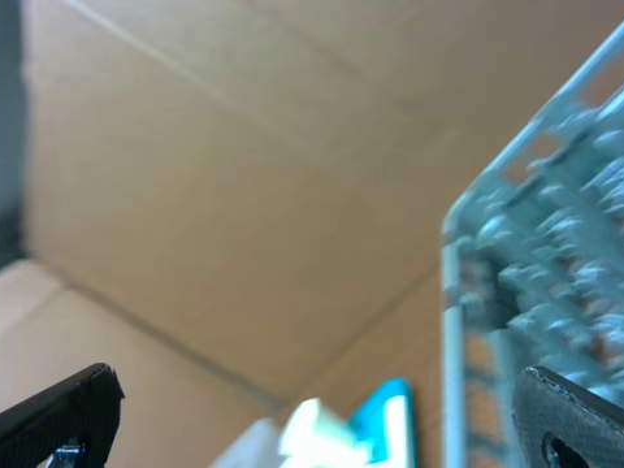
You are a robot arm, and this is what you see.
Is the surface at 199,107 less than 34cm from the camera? no
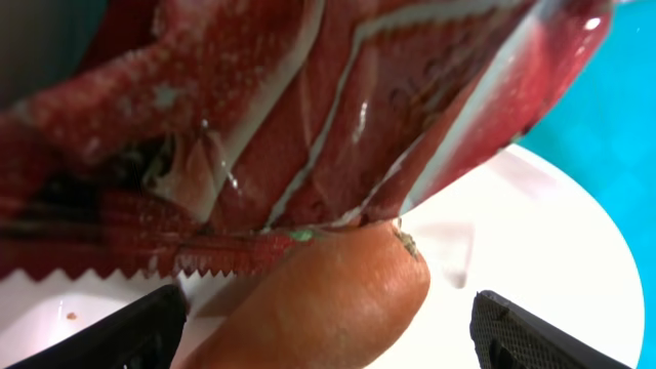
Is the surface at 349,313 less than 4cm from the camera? no
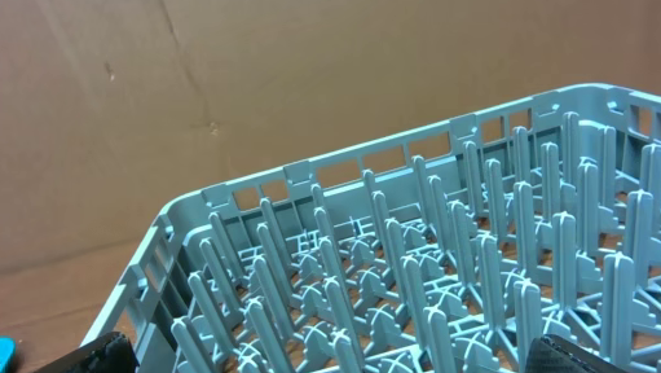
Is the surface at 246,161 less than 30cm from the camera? no
